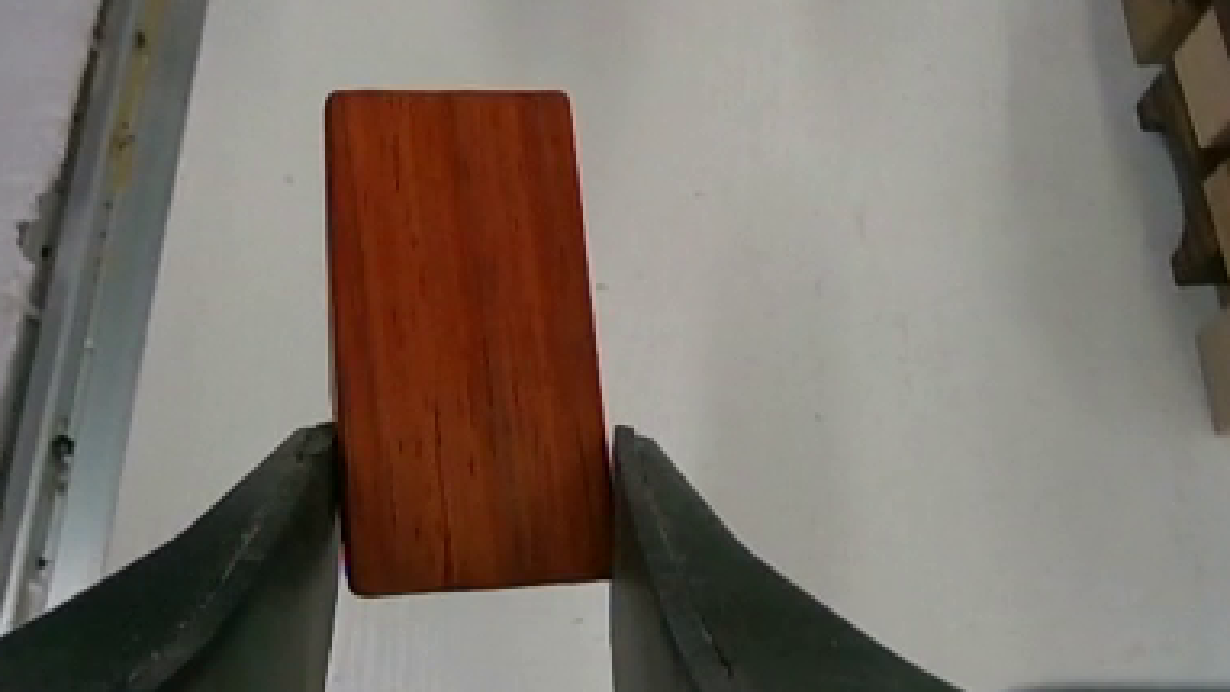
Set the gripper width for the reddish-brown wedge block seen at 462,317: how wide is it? roughly 30 millimetres
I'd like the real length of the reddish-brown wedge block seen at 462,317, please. roughly 58 millimetres
